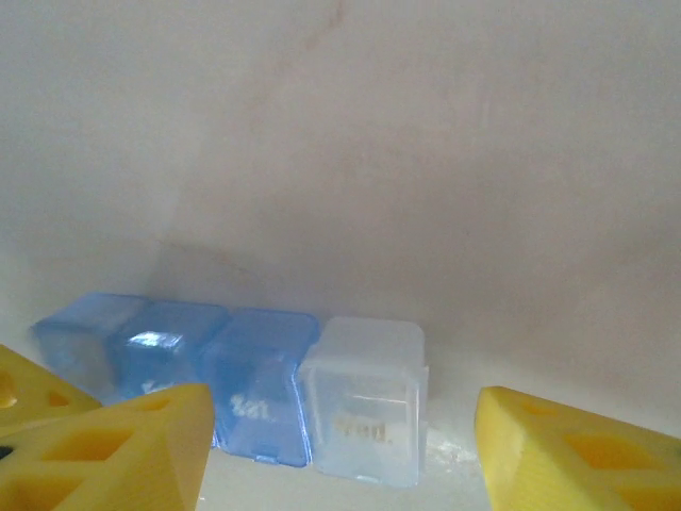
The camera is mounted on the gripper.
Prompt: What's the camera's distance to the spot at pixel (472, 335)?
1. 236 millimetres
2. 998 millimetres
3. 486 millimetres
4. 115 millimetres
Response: 4

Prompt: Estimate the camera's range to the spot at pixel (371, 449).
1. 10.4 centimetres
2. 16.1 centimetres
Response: 1

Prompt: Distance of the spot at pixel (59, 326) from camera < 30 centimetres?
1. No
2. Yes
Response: 2

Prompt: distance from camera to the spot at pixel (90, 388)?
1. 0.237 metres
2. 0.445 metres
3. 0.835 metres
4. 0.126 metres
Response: 4

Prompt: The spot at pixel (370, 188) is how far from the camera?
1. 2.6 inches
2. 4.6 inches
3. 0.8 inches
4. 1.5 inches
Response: 2

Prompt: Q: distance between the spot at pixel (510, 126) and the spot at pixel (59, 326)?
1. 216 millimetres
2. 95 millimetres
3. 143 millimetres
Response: 3

